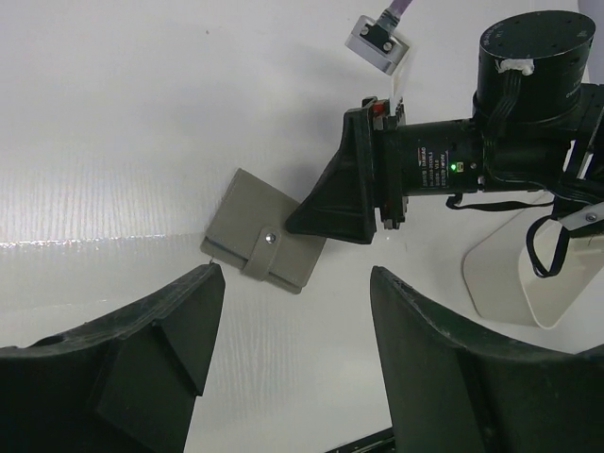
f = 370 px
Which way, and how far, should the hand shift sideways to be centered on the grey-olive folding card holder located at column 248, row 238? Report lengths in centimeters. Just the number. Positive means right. -4.9
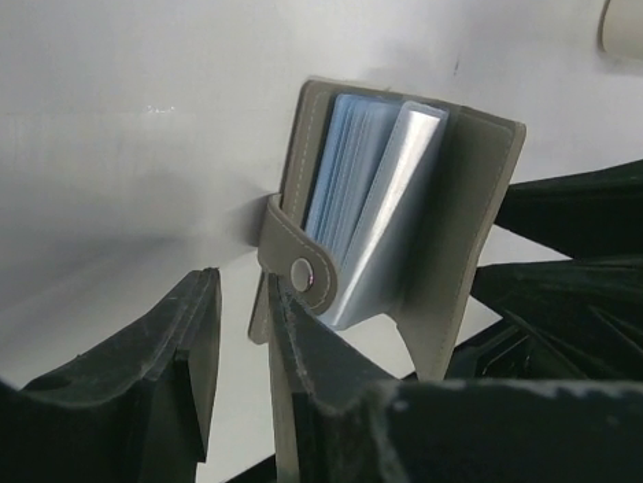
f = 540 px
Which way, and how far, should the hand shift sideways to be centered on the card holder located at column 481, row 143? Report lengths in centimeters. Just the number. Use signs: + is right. 8.1
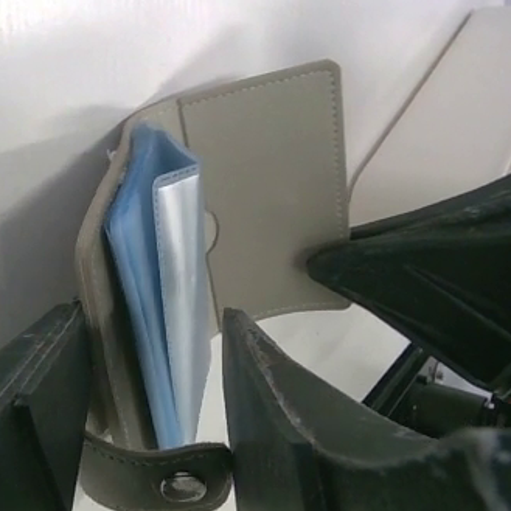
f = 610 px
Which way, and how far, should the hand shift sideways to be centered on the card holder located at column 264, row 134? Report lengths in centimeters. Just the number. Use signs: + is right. 3.7
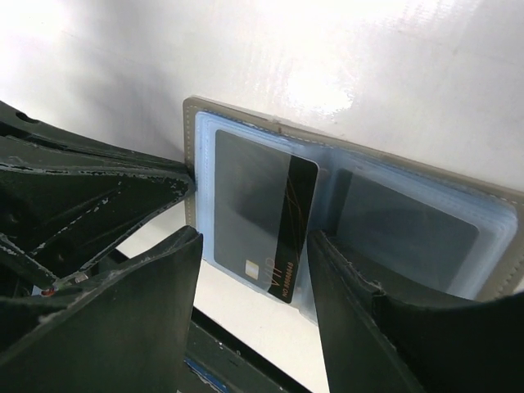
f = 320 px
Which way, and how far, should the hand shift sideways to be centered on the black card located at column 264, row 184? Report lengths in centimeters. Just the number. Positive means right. 0.5
